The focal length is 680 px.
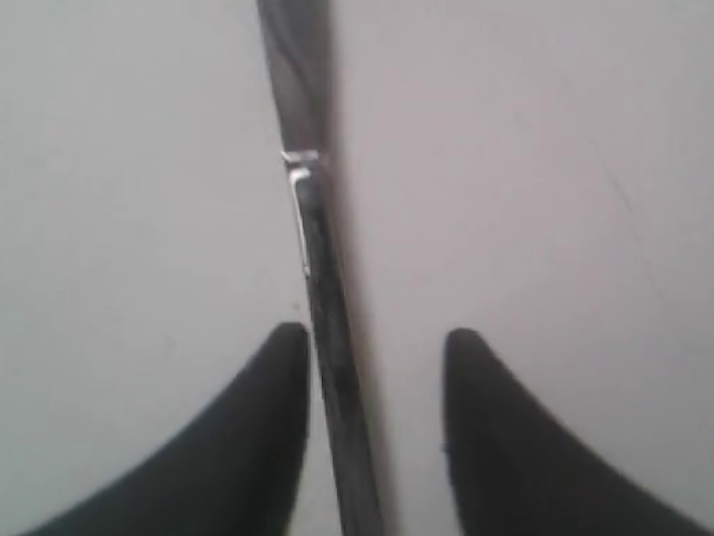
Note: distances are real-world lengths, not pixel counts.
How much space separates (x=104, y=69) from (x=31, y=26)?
0.89 inches

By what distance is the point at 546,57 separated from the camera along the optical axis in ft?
0.585

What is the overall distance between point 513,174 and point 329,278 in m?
0.056

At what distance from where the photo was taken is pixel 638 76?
0.178m

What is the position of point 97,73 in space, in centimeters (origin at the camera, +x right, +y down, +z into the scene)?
(-6.9, -5.2, 18.3)

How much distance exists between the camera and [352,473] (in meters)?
0.184

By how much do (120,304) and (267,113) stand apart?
2.54 inches

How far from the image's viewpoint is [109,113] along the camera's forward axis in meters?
0.184

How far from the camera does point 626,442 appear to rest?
0.182m

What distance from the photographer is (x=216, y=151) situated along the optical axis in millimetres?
183

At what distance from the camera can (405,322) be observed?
0.598ft

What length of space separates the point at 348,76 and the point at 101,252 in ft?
0.266

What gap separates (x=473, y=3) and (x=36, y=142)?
12.2 cm

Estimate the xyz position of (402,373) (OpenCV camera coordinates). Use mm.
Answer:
(12, 28, 183)

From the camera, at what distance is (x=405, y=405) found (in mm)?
183

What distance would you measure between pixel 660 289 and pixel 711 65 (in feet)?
0.200

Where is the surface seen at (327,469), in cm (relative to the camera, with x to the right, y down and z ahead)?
(-0.8, 5.3, 18.4)

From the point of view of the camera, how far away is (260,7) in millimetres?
180
